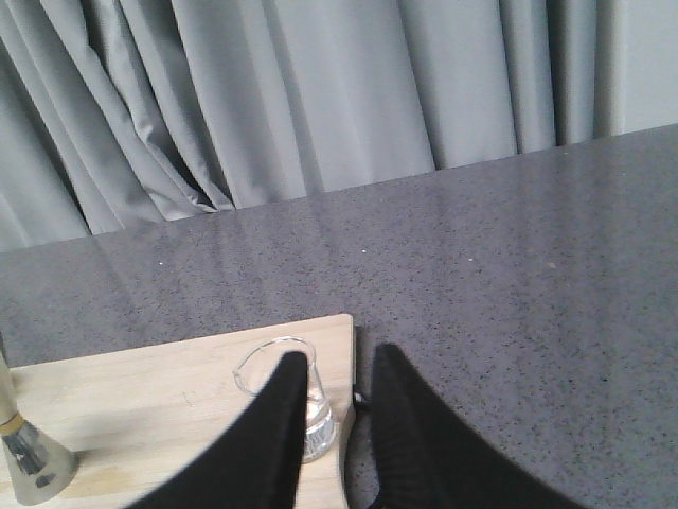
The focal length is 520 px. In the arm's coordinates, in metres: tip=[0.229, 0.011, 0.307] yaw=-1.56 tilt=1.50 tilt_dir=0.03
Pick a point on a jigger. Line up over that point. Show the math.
Jigger: pixel (43, 467)
Going straight down, the gripper lands: below the picture
Error right in the picture ≈ -0.232 m
Error up in the picture ≈ 0.153 m
Picture right, in the arm's axes = (cos(yaw), sin(yaw)) = (cos(-1.56), sin(-1.56)) = (0.011, -1.000)
Picture up, in the arm's axes = (-sin(yaw), cos(yaw)) = (1.000, 0.011)
Move = error right * picture right + error up * picture up = -0.232 * (0.011, -1.000) + 0.153 * (1.000, 0.011) = (0.150, 0.234) m
Target = tip + move = (0.229, 0.011) + (0.150, 0.234) = (0.379, 0.245) m
Distance to move = sqrt(0.150^2 + 0.234^2) = 0.278 m
Lined up before the move (within 0.02 m)? 0.278 >= 0.02, so no
